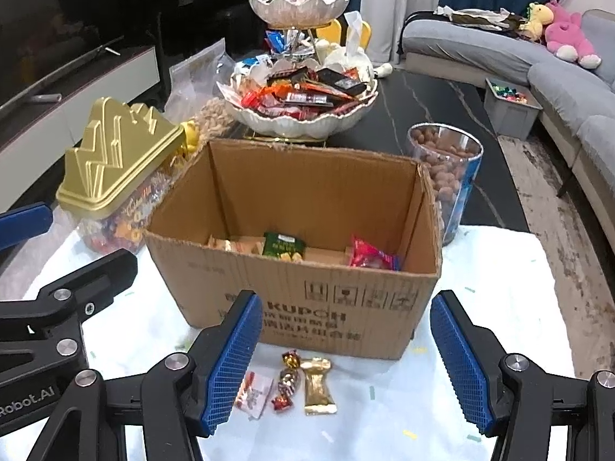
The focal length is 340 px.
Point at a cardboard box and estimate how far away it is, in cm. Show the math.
Position in the image: (240, 191)
Opposite edges: (281, 345), (305, 147)
Span in pixels = √((305 − 281)² + (345 − 147)²) = 199 px
True span ≈ 19.9 cm
Distance from the camera = focal length × true span / span in pixels = 340 × 19.9 / 199 = 34.0 cm
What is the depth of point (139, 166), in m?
0.376
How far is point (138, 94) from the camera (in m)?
1.368
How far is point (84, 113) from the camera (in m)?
1.042
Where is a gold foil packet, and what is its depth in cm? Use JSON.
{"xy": [319, 401], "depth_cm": 27.5}
